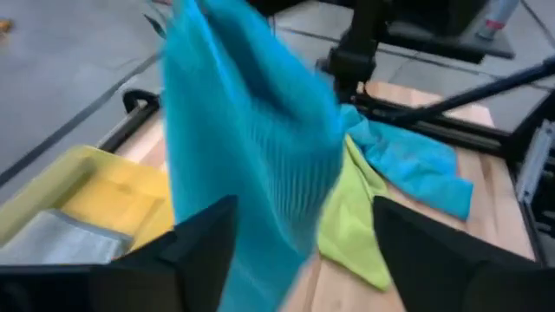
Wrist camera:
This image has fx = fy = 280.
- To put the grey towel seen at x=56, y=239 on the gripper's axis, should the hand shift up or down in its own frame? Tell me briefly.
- Shift down.
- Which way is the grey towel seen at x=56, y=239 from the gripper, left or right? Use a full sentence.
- To center on the grey towel seen at x=56, y=239, the arm must translate left.
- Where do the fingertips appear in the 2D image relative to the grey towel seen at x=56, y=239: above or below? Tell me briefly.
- In the 2D image, the fingertips are above the grey towel seen at x=56, y=239.
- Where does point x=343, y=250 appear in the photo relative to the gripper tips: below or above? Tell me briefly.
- Point x=343, y=250 appears below the gripper tips in the photo.
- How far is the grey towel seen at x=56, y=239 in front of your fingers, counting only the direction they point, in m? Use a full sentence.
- Only counting the approach direction, the grey towel seen at x=56, y=239 is forward of the fingertip plane by 0.216 m.
